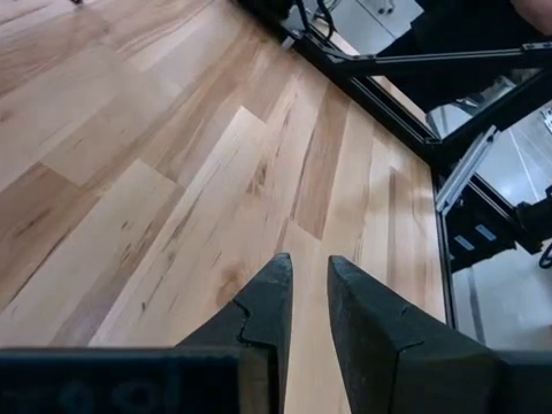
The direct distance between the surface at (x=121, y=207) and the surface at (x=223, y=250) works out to 8.1 cm.
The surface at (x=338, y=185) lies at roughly 43.3 cm from the camera.
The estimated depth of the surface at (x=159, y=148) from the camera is 30.6 cm.
